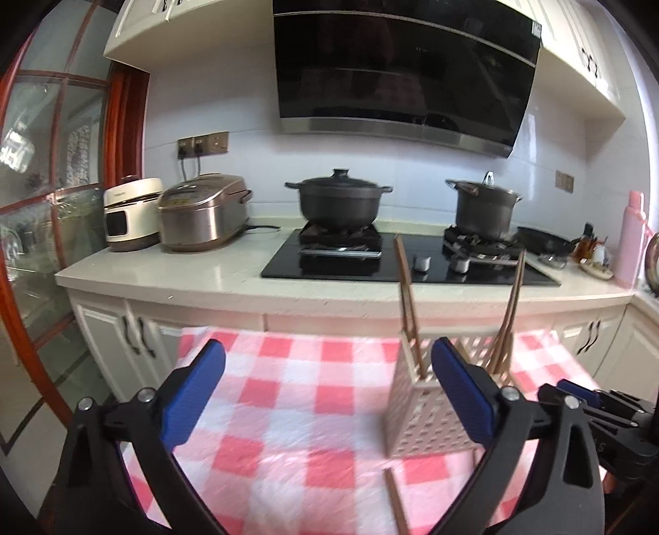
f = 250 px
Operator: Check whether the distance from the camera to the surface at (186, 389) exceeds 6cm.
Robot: Yes.
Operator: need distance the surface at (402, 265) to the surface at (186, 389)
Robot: 22.1cm.
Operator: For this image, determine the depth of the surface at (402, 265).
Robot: 24.9cm.
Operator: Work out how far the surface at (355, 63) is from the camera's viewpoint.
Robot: 58.2cm.
